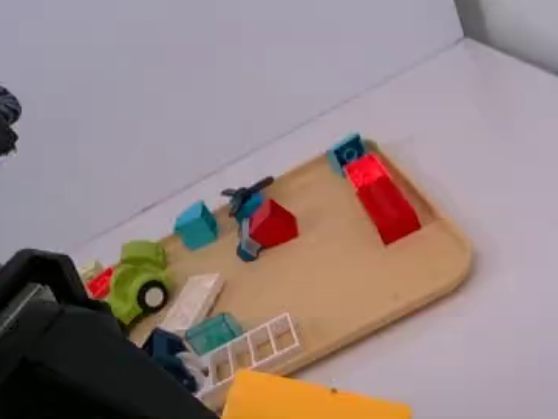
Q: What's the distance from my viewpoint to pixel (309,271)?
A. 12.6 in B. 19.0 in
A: B. 19.0 in
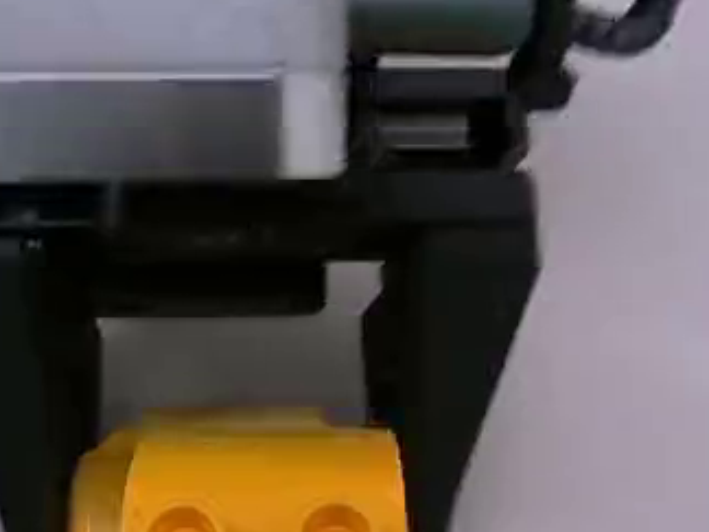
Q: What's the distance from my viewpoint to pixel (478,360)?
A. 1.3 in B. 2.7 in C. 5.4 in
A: C. 5.4 in
